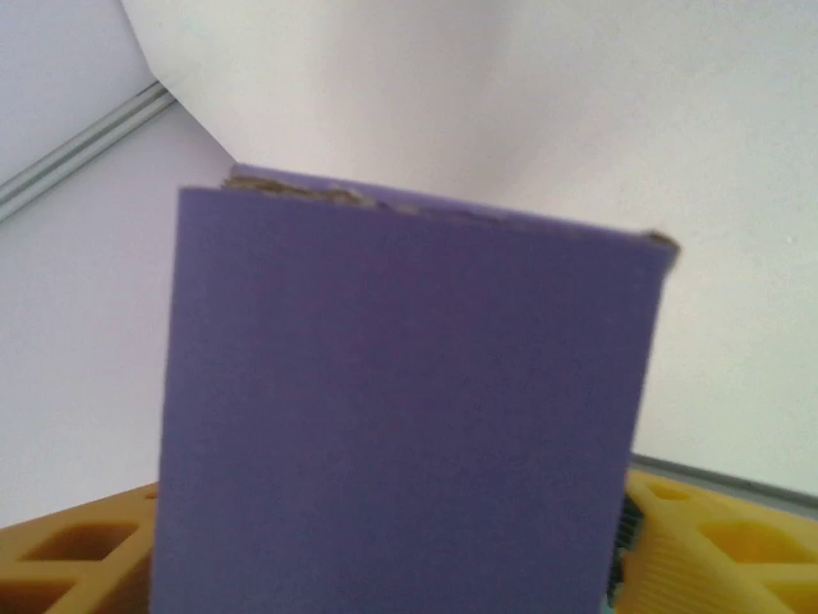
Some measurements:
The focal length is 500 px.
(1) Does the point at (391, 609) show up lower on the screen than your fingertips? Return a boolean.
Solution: True
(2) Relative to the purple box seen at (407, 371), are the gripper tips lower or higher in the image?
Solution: Lower
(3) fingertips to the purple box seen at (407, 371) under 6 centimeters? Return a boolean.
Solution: True
